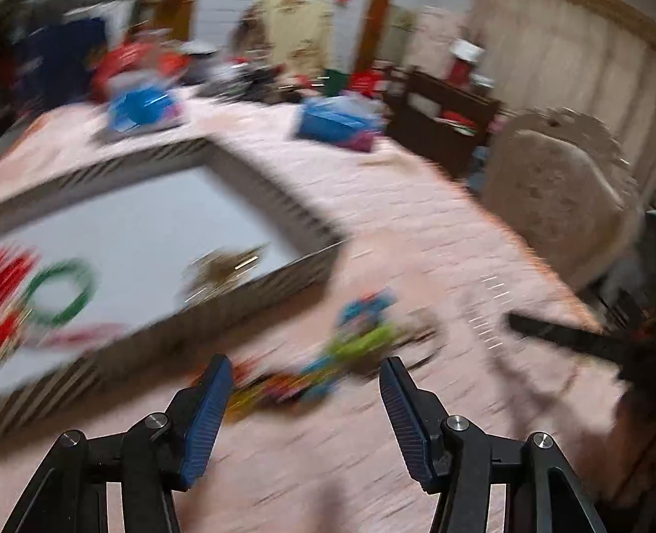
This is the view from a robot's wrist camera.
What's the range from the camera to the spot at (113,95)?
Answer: Estimated at 351 mm.
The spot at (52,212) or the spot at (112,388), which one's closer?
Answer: That would be the spot at (112,388).
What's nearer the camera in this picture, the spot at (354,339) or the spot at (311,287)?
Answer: The spot at (354,339), I think.
